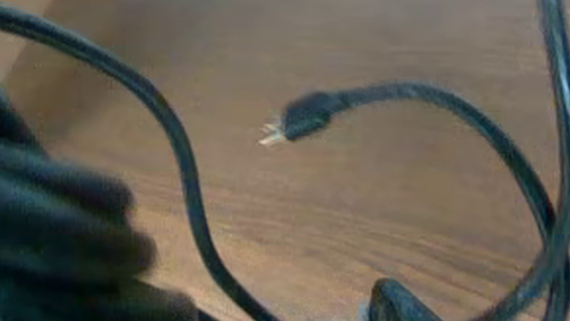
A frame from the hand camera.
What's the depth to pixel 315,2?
From the viewpoint of this photo, pixel 315,2 is 63.6 cm away.

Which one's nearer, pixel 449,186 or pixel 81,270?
Looking at pixel 449,186 and pixel 81,270, what sits nearer the lens is pixel 81,270.

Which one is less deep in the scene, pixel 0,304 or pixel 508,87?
Out of pixel 0,304 and pixel 508,87, closest to the camera is pixel 0,304.

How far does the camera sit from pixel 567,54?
From the viewpoint of this photo, pixel 567,54 is 44.6 cm away.

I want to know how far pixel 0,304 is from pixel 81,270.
The estimated distance from pixel 81,270 to pixel 0,304 is 1.0 cm.

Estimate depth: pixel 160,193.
The image puts pixel 160,193 at a depth of 64.3 cm.

